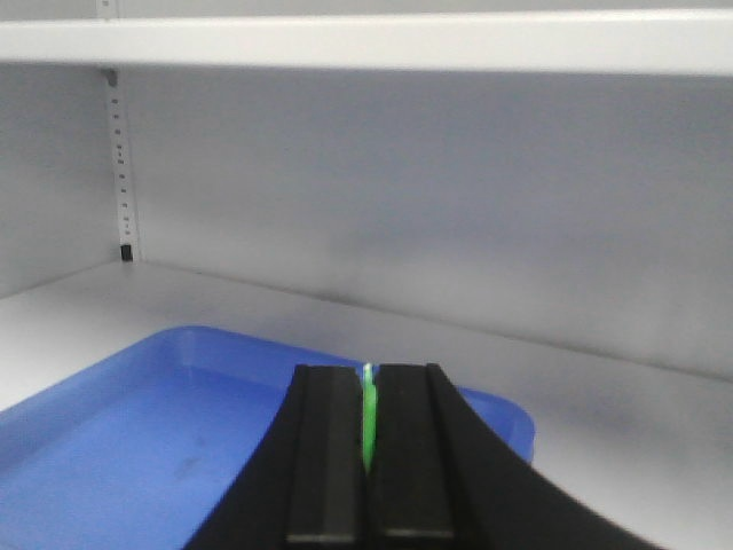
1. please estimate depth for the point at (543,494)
2.9 in.
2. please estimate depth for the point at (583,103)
20.3 in, roughly.
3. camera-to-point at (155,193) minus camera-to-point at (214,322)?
I'd say 5.9 in.
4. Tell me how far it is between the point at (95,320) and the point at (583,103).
Around 20.8 in, point to point.
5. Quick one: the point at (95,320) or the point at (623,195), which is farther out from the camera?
My answer is the point at (95,320).
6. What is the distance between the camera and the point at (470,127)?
Roughly 22.2 in from the viewpoint.
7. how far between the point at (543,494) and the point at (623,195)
~19.8 in
